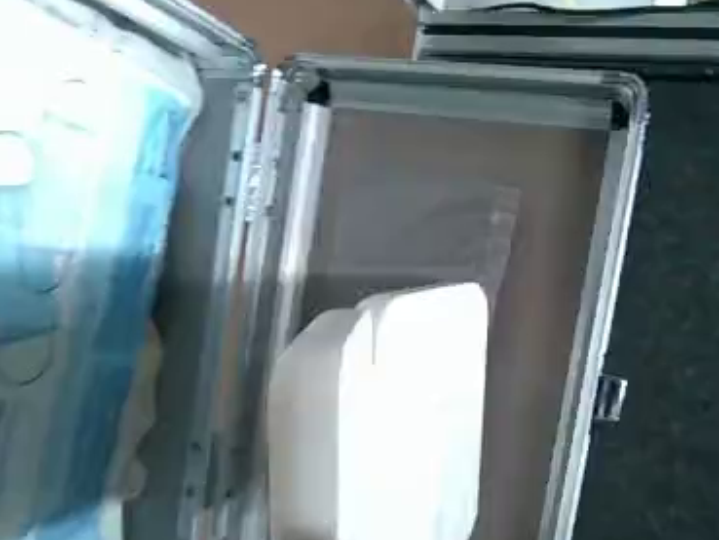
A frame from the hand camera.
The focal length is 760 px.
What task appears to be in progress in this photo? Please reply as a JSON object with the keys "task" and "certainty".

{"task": "packing or unpacking items in an open case", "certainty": "low"}

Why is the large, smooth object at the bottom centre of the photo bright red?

It is white, not red.

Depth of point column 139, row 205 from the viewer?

about 315 millimeters

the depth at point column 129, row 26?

about 298 millimeters

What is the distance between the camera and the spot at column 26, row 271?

about 276 millimeters

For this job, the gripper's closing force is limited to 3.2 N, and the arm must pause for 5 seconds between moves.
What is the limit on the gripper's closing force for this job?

3.2 N

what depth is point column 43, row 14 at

about 267 millimeters

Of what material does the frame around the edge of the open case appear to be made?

The frame appears to be made of silver-coloured metal, such as aluminium.

